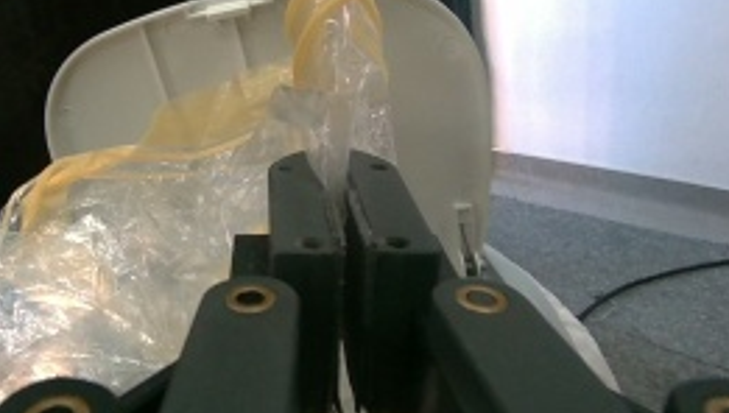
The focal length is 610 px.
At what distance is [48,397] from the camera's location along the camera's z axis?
57 mm

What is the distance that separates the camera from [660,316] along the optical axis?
139.6 centimetres

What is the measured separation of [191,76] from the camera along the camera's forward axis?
215 mm

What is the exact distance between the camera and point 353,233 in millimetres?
88

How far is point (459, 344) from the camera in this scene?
0.068 m

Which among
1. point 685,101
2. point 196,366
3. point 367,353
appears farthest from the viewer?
point 685,101

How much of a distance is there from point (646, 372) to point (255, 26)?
1.279 m

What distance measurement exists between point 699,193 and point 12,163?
5.242 feet

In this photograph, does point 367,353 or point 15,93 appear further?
point 15,93

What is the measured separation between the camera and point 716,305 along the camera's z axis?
1399 millimetres

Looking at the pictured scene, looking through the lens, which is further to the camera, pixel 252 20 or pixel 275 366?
pixel 252 20

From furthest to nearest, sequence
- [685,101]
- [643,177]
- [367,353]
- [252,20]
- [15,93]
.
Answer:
[643,177] > [685,101] > [15,93] > [252,20] > [367,353]

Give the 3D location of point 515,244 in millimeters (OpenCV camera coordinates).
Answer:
(385, 96, 1677)

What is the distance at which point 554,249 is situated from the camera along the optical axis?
1.633 meters

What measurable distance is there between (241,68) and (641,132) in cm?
164.2

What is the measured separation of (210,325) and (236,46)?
16.2 centimetres

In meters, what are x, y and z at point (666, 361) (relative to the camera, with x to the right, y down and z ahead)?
(0.577, 0.299, 1.298)

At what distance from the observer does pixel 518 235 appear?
1.707 m

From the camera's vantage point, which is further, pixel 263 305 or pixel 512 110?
pixel 512 110

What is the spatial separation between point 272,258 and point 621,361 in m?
1.368

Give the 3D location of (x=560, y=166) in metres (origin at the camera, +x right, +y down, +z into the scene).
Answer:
(0.553, -0.121, 1.846)

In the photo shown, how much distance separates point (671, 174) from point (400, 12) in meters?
1.665

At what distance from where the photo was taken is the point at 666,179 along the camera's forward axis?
1700 millimetres
